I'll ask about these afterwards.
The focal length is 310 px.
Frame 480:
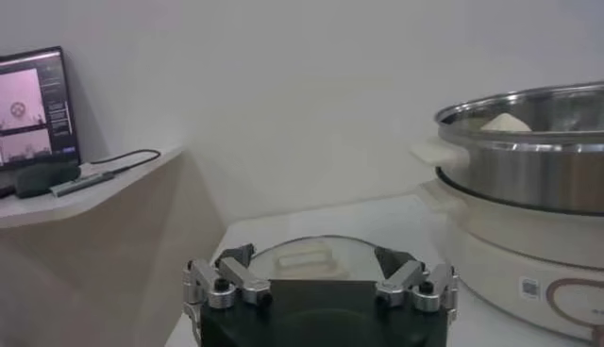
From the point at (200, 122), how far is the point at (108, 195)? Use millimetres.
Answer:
298mm
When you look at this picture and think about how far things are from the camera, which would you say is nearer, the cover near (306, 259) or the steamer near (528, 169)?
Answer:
The steamer
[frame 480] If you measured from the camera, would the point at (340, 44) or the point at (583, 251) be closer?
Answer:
The point at (583, 251)
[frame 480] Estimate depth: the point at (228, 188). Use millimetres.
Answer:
742mm
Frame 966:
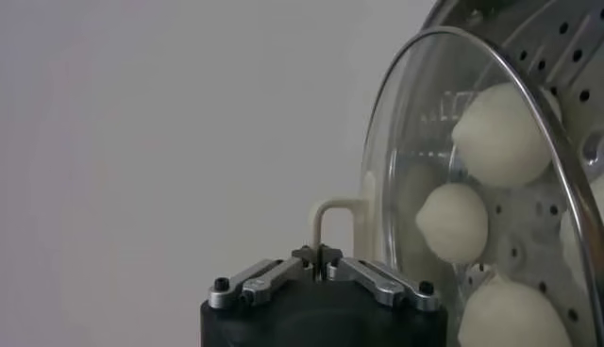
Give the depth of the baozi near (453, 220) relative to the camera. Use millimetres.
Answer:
269mm
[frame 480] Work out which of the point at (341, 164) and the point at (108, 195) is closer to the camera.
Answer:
The point at (108, 195)
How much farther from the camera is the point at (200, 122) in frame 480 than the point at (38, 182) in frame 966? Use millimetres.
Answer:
206mm
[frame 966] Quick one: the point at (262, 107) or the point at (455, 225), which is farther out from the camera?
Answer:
The point at (262, 107)
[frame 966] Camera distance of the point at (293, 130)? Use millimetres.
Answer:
514mm
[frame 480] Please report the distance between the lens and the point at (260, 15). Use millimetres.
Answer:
640mm
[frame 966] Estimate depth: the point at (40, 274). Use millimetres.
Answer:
511mm
